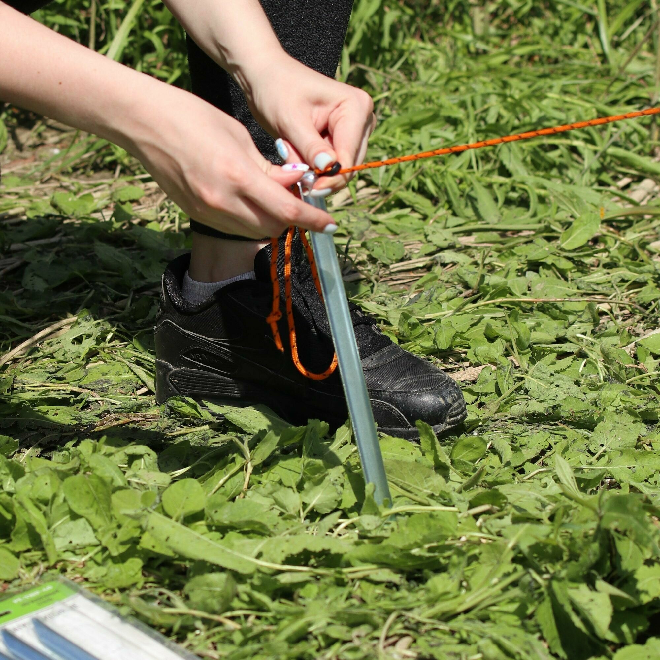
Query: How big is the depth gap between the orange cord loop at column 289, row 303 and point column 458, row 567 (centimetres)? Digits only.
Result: 11.4
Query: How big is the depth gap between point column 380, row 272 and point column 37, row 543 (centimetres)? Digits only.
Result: 42.1
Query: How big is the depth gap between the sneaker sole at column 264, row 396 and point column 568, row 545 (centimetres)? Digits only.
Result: 21.3
